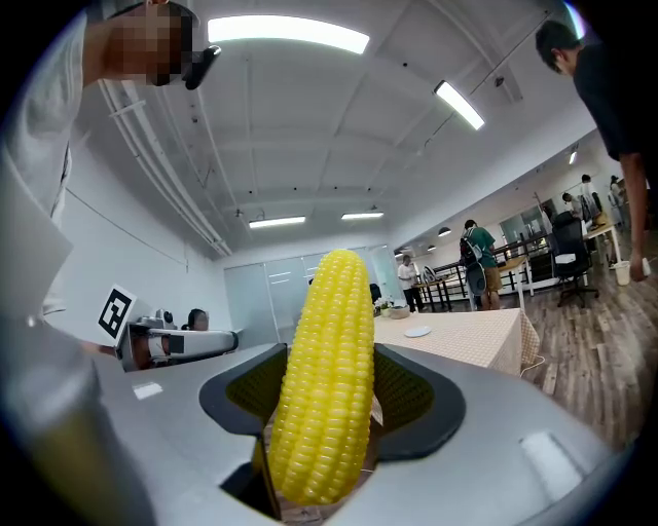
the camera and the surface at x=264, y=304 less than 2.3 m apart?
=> no
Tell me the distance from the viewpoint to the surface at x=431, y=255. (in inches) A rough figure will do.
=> 255
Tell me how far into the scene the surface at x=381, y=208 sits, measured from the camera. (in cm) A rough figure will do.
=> 496
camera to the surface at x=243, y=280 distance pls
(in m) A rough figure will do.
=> 3.66
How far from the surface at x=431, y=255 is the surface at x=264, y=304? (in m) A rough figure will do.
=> 7.14
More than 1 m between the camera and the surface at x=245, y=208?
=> yes
